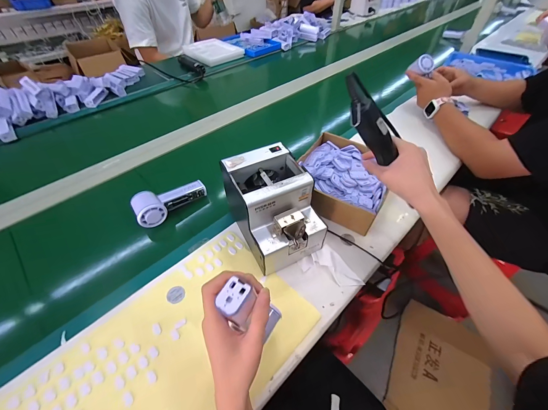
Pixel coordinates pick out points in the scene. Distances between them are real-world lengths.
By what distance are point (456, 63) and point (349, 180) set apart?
42.41 inches

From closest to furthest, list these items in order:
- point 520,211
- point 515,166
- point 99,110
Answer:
1. point 515,166
2. point 520,211
3. point 99,110

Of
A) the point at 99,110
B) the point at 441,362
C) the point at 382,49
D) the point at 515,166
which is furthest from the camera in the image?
the point at 382,49

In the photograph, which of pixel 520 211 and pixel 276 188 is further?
pixel 520 211

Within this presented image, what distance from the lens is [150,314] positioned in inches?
15.56

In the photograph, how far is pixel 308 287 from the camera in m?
0.435

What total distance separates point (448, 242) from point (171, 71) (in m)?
1.499

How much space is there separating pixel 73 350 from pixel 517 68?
171.7 centimetres

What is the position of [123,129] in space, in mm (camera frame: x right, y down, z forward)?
(-621, -313, 1007)

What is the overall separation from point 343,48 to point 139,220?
2.098 m

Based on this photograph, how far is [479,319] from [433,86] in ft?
2.362

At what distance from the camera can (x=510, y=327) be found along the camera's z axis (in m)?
0.311

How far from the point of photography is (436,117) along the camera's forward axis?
0.744 metres

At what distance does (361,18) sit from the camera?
5.798 feet

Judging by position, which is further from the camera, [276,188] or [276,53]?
[276,53]

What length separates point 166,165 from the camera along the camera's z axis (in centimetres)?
69.3

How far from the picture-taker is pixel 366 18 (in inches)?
70.06

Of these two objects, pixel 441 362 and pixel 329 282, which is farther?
pixel 441 362

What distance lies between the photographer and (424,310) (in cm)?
108.0

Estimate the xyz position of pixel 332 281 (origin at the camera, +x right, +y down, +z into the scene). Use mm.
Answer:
(107, 139, 443)

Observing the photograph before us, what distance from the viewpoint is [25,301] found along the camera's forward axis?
1.315 meters

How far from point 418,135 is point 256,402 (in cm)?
82.1

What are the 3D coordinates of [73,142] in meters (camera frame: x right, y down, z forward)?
(-0.747, -0.233, 0.905)
